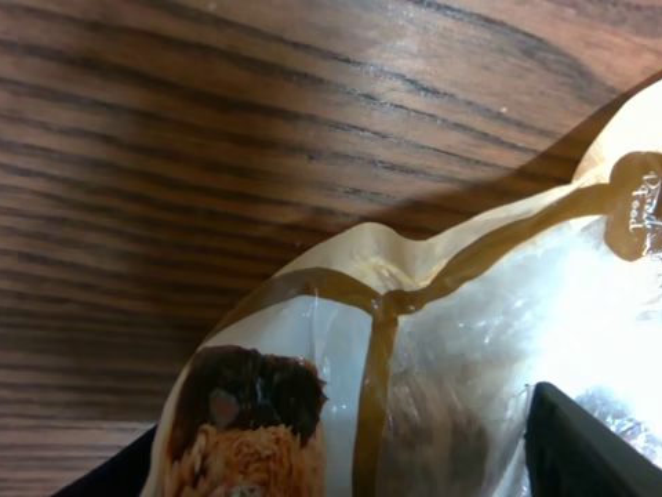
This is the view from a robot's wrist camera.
camera-to-spot at x=160, y=147 distance ... 83 millimetres
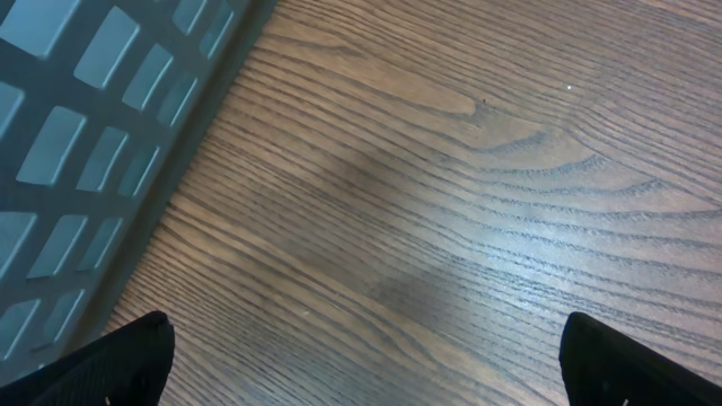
camera-to-spot at x=263, y=81 distance ... 222 millimetres
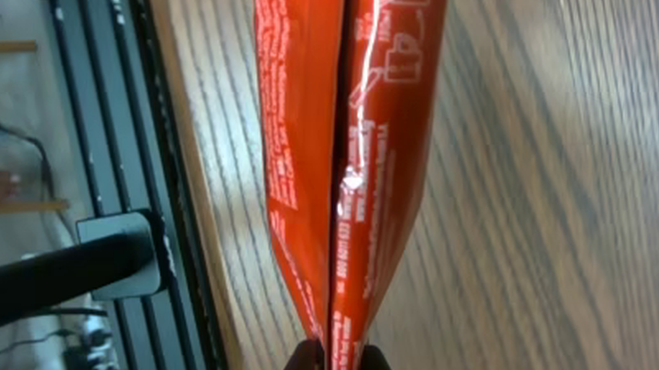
camera-to-spot at x=610, y=173 distance ... 228 millimetres
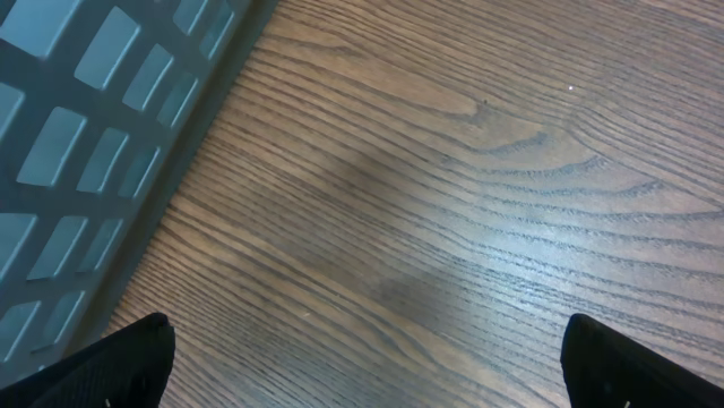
camera-to-spot at x=563, y=47 distance ... 207 millimetres
